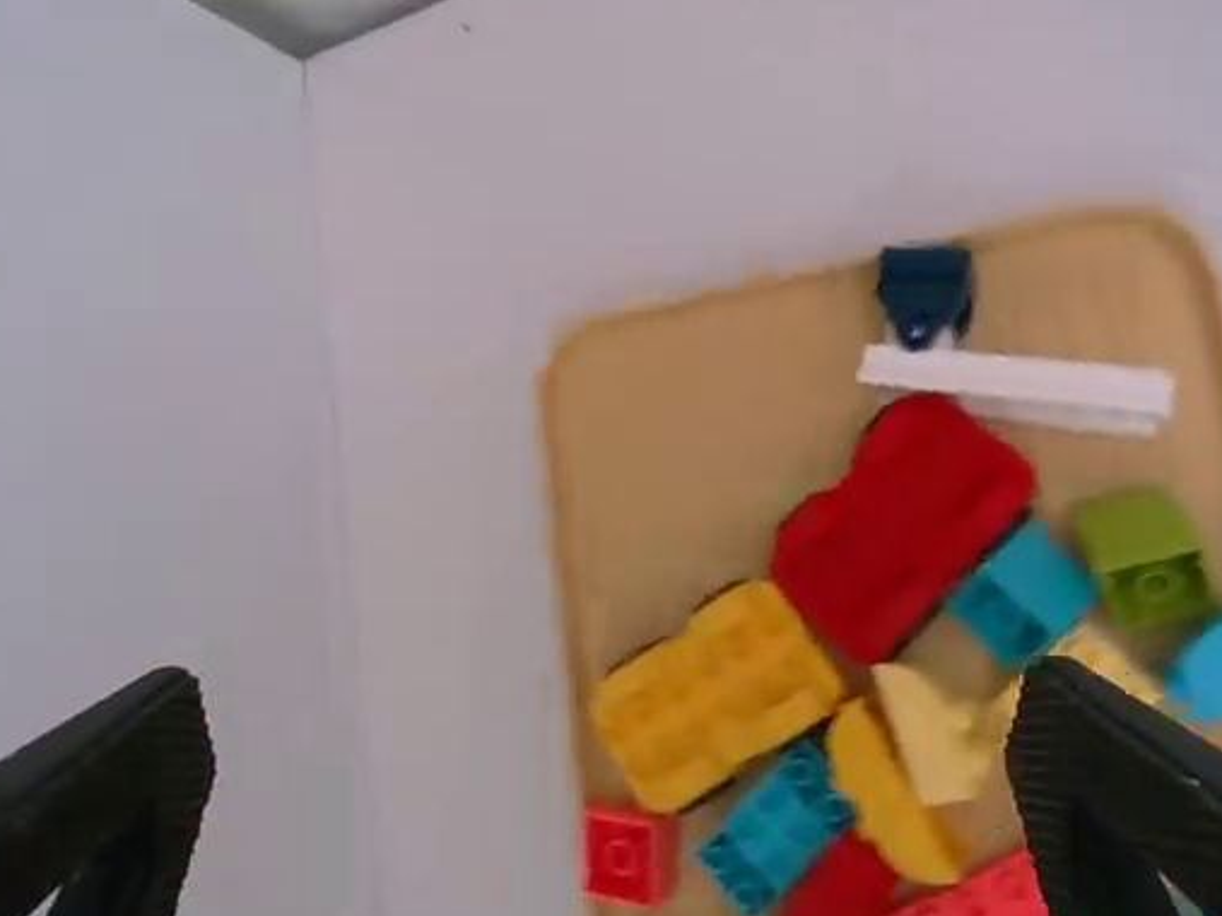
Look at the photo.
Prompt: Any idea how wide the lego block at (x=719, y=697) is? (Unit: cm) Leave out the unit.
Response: 5.3

